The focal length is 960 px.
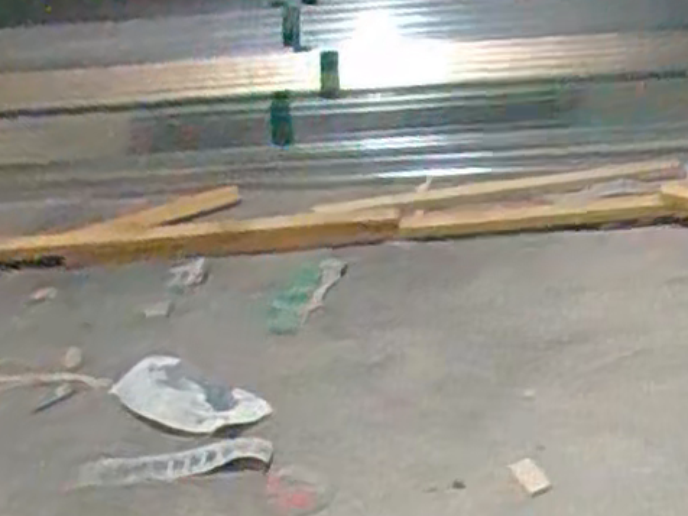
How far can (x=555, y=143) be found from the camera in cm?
187.0

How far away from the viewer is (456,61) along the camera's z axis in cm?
209.0

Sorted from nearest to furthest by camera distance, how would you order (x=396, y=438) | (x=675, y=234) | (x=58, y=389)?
1. (x=396, y=438)
2. (x=58, y=389)
3. (x=675, y=234)

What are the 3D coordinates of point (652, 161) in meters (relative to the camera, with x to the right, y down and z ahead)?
(0.548, -0.172, 1.666)

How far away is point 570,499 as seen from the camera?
0.979 metres

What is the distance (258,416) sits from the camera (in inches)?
45.02

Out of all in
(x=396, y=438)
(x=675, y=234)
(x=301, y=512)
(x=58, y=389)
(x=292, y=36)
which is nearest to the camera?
(x=301, y=512)

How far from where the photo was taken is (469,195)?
163.3cm

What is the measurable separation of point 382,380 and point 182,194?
654mm

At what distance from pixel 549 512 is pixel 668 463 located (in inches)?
5.60

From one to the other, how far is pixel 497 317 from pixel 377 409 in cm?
24.5

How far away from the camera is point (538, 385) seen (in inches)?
46.04

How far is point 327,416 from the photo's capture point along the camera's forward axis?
117.9 centimetres

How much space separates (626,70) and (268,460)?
1257mm

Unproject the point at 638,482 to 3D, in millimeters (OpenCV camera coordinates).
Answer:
(304, 232, 982)

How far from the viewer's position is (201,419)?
3.836 ft

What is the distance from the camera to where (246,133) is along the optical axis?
190.3 cm

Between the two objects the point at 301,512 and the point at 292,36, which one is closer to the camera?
the point at 301,512

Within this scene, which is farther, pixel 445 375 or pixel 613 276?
pixel 613 276

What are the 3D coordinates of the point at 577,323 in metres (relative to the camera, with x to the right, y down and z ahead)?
(0.313, 0.088, 1.273)

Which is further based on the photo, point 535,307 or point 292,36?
point 292,36

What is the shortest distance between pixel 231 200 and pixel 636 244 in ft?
2.316

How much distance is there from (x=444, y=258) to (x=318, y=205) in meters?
0.252
